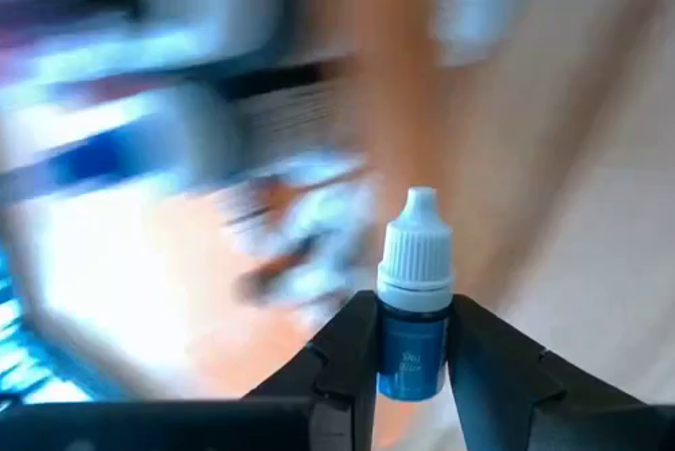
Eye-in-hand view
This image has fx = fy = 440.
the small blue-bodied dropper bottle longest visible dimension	5 cm
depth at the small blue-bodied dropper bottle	9 cm
